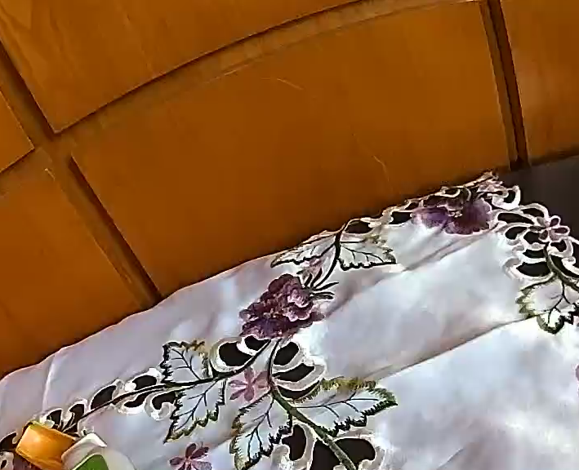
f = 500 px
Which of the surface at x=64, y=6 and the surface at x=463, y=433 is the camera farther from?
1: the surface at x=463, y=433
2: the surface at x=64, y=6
2
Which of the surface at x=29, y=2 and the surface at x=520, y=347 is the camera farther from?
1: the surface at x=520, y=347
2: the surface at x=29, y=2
2
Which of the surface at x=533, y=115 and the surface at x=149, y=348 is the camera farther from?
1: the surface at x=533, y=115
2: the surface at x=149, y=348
1
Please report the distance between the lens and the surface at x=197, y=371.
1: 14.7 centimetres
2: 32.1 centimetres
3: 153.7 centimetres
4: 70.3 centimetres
2
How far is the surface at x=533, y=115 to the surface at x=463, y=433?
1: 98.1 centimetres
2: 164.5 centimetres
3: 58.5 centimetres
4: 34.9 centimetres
4
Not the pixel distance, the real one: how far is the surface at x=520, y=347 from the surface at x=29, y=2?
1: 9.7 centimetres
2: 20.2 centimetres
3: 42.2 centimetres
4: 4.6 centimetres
3
